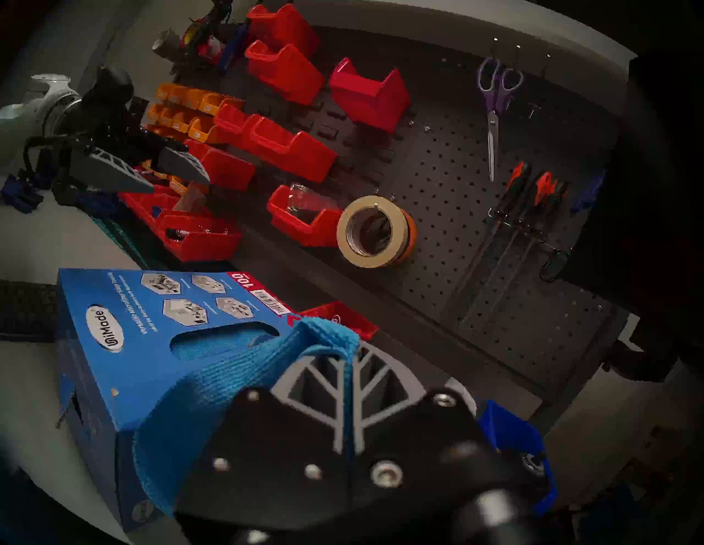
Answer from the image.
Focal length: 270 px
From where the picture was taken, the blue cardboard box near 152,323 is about 206 millimetres away.
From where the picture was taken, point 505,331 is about 447 millimetres away.
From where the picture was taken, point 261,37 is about 515 millimetres away.
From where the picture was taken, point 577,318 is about 399 millimetres away.
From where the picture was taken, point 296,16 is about 485 millimetres away.
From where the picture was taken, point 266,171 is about 655 millimetres away.
